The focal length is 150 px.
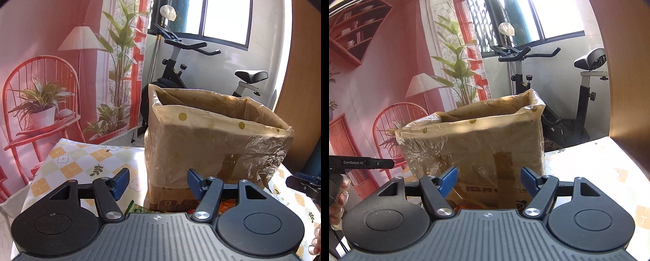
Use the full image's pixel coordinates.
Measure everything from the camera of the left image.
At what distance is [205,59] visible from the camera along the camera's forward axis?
1.190 meters

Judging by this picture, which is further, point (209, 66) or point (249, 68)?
point (209, 66)

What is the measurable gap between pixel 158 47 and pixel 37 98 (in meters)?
1.166

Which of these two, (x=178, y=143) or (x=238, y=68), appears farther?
(x=238, y=68)

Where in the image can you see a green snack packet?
(138, 210)

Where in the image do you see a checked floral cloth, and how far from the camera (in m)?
[79, 160], 0.399 m

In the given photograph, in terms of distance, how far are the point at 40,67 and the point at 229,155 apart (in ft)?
2.311

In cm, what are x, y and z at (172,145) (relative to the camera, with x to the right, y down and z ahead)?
(1.8, 1.3, 20.2)

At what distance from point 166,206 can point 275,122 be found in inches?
12.79

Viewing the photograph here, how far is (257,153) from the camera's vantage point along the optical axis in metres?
0.221

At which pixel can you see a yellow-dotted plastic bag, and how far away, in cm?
(211, 144), 20.3 cm

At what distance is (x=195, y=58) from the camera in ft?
4.072

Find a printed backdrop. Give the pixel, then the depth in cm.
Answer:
(50, 70), 47.4 cm

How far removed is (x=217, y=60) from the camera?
3.686ft

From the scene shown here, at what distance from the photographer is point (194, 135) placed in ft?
0.636

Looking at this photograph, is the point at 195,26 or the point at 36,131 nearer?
the point at 36,131

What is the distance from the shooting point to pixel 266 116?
0.319 m

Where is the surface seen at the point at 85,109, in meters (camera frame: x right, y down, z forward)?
(-0.404, -0.146, 0.742)

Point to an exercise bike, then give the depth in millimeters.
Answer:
(182, 66), 1080 millimeters

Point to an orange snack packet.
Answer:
(226, 204)

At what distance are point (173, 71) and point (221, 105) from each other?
87.3 cm

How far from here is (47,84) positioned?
0.492 m

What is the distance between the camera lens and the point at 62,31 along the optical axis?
0.414 metres
